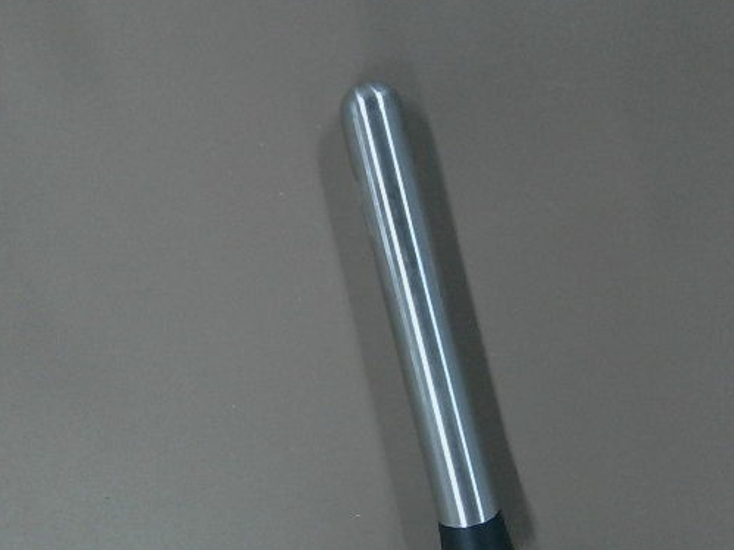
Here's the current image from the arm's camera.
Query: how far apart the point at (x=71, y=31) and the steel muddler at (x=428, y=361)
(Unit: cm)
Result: ~18.9 cm
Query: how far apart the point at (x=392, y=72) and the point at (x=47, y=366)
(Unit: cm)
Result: ~18.1 cm
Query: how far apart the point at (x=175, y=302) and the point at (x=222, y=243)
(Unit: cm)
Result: ~3.0 cm
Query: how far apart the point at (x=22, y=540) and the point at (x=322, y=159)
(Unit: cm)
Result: ~19.7 cm
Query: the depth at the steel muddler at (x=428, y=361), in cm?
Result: About 26.4 cm.
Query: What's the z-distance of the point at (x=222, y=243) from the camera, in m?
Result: Maybe 0.273 m.
